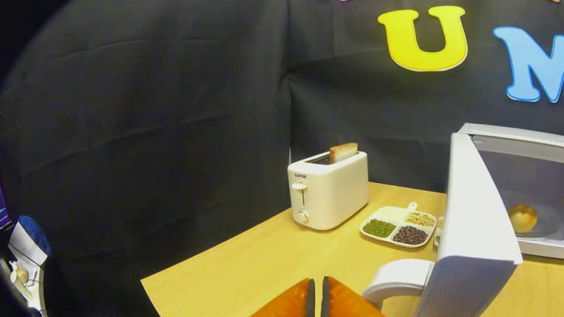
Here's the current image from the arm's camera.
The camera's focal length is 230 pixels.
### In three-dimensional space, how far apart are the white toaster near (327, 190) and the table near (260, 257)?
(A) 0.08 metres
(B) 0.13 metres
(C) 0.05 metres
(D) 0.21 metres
D

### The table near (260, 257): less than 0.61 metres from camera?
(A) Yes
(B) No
A

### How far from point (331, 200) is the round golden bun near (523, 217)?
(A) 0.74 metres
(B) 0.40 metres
B

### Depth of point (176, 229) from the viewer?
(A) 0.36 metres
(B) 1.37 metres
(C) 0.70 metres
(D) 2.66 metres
C

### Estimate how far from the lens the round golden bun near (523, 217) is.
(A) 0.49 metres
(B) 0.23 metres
B

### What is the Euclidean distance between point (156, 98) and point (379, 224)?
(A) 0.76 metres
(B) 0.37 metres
A

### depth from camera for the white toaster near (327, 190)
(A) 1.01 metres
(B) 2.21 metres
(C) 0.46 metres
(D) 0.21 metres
C

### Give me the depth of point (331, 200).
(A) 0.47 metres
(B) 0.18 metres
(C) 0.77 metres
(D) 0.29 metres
A

